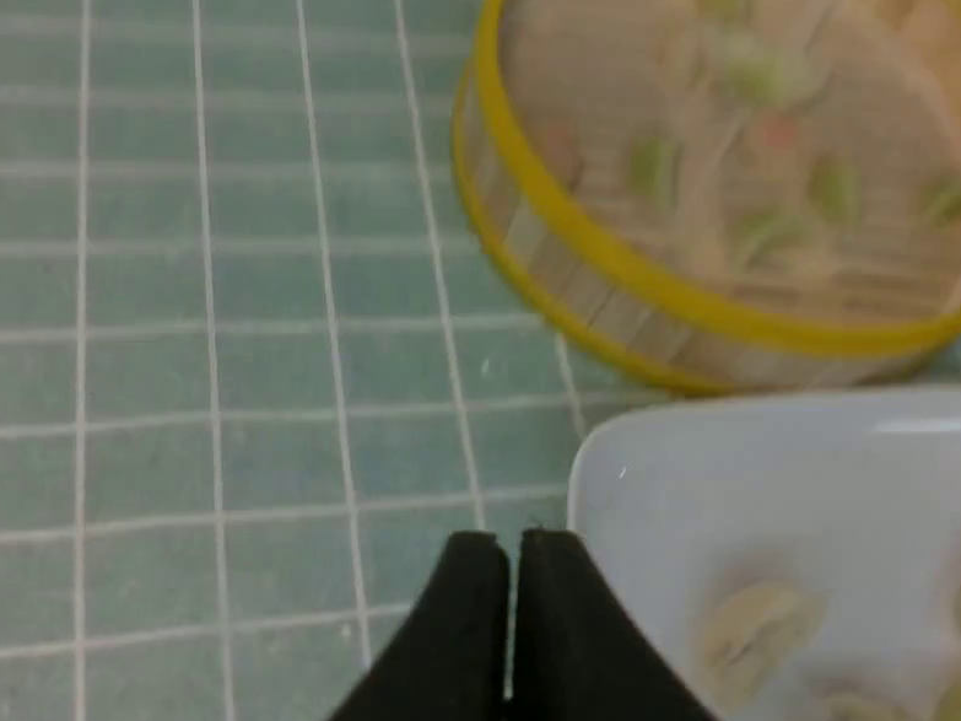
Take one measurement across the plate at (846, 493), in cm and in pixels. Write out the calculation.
True span: about 12.1 cm
Opposite edges: (894, 389), (894, 700)
Span in the image = 700 - 389 = 311 px
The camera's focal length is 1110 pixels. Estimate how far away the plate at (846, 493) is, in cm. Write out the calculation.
Depth = focal length * true span / span in the image = 1110 * 12.1 / 311 = 43.2 cm
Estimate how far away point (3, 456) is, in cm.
39.0
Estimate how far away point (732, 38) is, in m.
0.506
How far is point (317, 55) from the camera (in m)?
0.505
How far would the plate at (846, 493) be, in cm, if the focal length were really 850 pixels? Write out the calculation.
Depth = focal length * true span / span in the image = 850 * 12.1 / 311 = 33.1 cm
